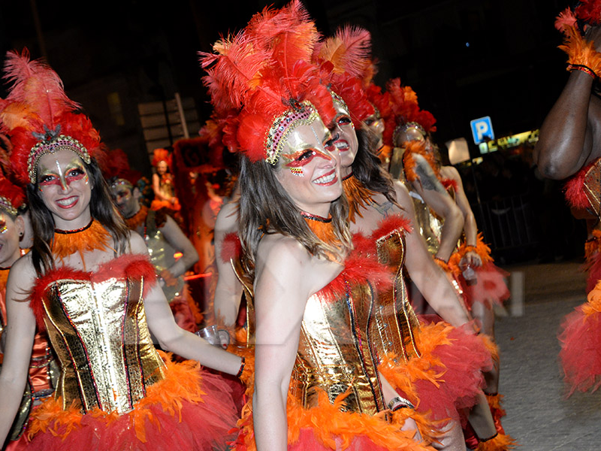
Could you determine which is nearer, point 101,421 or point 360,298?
point 360,298

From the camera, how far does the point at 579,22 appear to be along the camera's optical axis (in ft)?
7.70

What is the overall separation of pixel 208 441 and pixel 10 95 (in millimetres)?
1803

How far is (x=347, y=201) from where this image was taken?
2.39 m

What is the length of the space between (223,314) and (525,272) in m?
2.60

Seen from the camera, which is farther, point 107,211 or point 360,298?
point 107,211

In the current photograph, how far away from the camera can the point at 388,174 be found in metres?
2.89

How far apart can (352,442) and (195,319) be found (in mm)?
3806

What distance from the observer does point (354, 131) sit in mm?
2760

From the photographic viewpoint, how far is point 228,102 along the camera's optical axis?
86.5 inches

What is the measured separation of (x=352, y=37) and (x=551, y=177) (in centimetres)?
112

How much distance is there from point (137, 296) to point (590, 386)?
72.6 inches

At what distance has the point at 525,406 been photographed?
4598 mm

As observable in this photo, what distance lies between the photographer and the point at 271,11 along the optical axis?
2.25 meters

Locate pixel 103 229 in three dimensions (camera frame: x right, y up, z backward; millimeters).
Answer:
(-894, -19, -3015)

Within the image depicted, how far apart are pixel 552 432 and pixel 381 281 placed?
8.15ft

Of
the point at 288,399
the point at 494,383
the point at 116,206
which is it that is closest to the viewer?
the point at 288,399

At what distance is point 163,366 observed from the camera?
9.70ft

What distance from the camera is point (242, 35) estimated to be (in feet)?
6.92

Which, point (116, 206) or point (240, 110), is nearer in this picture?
point (240, 110)

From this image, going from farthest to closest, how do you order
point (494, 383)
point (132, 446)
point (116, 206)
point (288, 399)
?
1. point (494, 383)
2. point (116, 206)
3. point (132, 446)
4. point (288, 399)

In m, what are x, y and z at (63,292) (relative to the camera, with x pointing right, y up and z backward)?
(-0.99, -0.28, -2.77)

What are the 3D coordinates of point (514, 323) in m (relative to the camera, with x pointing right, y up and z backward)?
(1.98, -0.91, -6.19)
